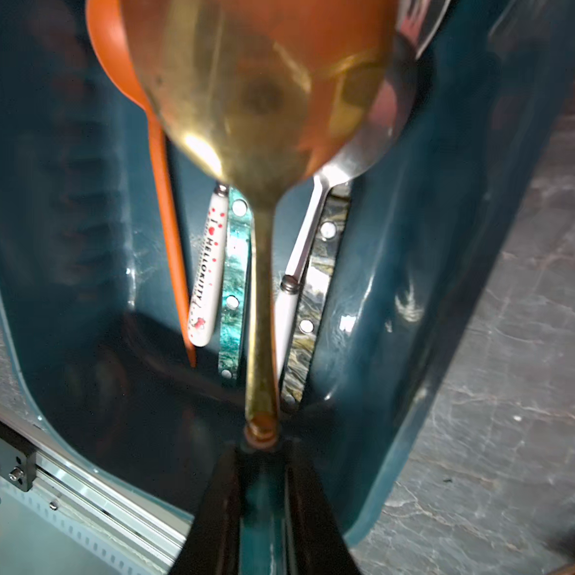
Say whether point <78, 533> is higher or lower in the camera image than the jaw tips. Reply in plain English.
In the camera image, point <78, 533> appears lower than the jaw tips.

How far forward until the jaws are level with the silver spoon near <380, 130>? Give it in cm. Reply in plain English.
About 5.5 cm along the axis.

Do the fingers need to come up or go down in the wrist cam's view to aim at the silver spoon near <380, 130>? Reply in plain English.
Up, as the camera sees it.

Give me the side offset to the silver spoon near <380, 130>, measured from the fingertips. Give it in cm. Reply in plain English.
Maybe 3.8 cm to the right.

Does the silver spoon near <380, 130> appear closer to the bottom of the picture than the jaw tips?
No.

